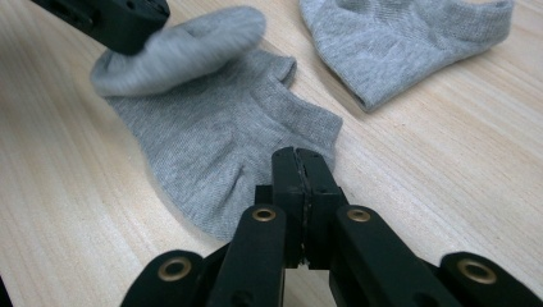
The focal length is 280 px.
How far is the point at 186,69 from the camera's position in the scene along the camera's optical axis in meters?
0.105

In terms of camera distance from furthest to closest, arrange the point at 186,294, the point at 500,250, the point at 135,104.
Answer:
the point at 135,104 > the point at 500,250 > the point at 186,294

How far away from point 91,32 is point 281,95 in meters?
0.068

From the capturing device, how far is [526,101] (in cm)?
12.6

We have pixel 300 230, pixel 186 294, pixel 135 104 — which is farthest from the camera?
pixel 135 104

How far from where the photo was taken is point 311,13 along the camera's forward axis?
14.7 centimetres

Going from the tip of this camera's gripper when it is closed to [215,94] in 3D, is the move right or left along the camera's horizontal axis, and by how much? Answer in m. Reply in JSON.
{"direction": "left", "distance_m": 0.032}

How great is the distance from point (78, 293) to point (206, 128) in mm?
78

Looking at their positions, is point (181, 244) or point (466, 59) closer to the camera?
point (181, 244)

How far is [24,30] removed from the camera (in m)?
0.167

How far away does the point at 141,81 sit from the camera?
0.347 feet

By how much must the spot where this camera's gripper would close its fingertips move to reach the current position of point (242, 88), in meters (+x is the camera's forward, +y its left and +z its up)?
(0.006, 0.021, 0.034)

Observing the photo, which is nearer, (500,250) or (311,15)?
(500,250)

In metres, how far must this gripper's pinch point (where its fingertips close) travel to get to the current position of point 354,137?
0.033

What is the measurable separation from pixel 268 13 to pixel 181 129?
0.094 metres

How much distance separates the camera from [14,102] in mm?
143

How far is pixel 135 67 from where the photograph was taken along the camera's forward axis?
0.339ft

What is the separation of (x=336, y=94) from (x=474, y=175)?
68 millimetres

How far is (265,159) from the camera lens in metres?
0.102

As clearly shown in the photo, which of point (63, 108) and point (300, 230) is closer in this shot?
point (300, 230)

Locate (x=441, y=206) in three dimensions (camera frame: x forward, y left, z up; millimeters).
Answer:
(109, -67, -21)

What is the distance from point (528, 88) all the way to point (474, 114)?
0.101 feet

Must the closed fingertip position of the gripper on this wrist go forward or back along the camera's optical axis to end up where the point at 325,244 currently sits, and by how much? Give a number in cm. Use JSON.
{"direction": "back", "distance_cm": 3.8}

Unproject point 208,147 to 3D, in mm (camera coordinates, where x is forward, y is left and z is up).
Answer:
(104, 23, 2)

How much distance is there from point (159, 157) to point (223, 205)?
32 millimetres

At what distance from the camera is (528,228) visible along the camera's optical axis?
0.104 meters

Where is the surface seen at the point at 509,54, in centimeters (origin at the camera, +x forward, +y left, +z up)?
(13.8, -11.9, 4.9)
